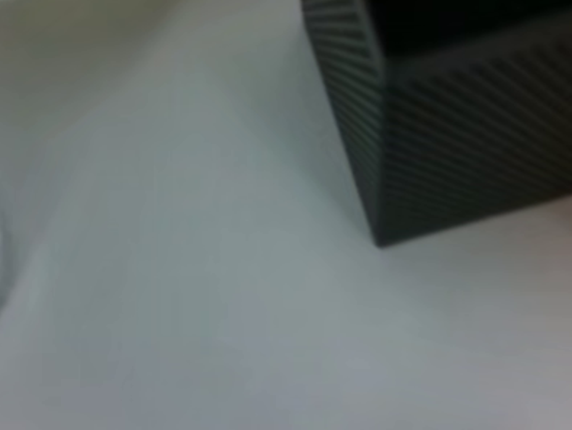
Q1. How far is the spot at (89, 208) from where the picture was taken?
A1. Roughly 24.0 cm.

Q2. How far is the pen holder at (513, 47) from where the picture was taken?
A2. Roughly 13.1 cm.

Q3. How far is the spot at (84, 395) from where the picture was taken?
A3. Roughly 22.6 cm.

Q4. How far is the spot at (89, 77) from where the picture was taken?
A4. Roughly 25.2 cm.

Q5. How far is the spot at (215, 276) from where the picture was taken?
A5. Roughly 23.1 cm.

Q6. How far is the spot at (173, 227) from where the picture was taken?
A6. Roughly 23.7 cm.

